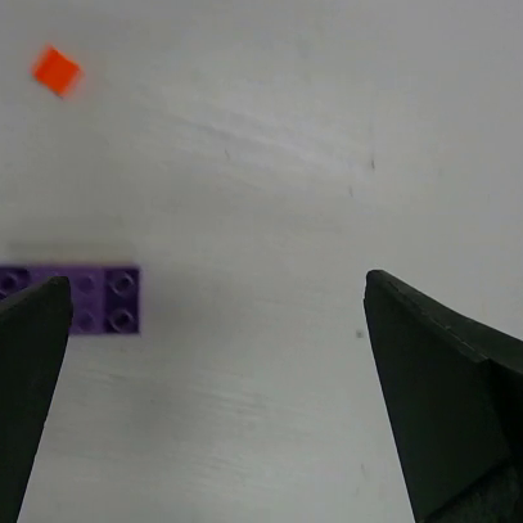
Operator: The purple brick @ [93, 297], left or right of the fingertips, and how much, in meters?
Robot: 0.056 m left.
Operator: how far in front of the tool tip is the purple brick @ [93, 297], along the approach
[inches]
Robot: 1.4 in.
